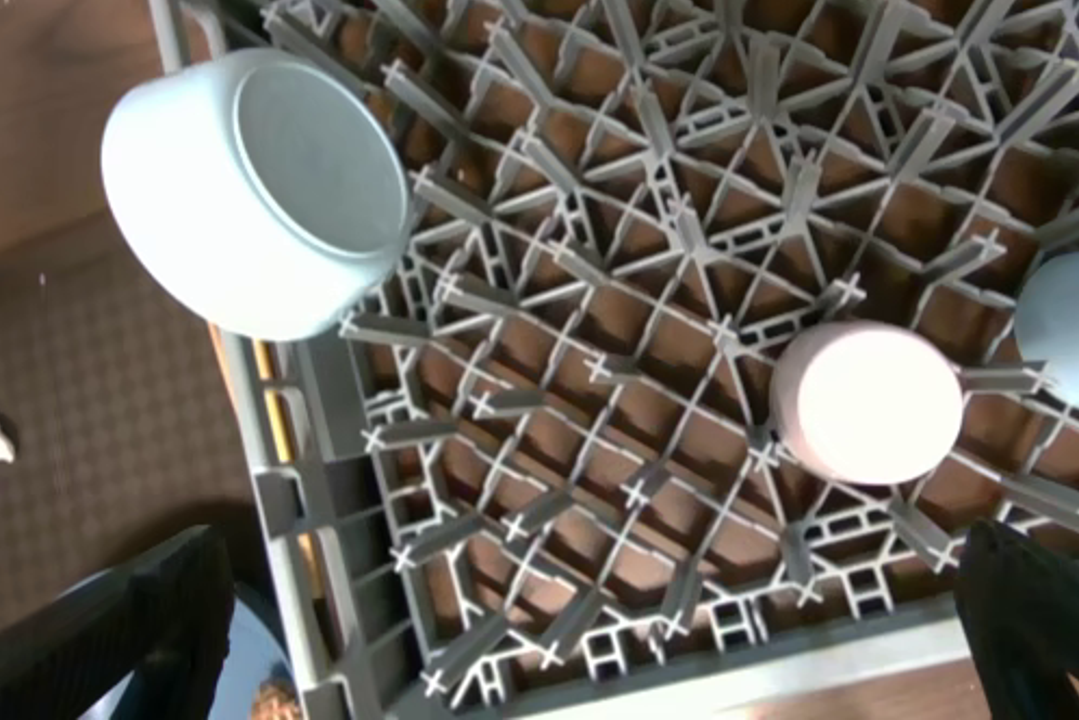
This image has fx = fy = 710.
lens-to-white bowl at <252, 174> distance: 242 mm
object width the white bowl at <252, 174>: 111 mm
